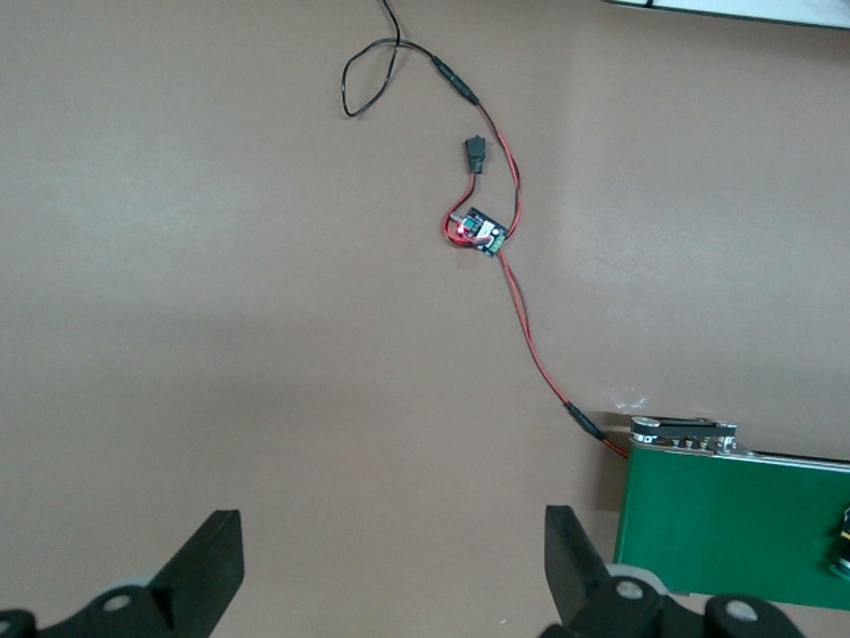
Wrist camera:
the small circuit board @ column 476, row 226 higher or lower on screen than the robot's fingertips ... higher
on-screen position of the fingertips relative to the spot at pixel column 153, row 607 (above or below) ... above
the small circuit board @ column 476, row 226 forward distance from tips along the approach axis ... 41.3 centimeters
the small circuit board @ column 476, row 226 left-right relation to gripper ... right
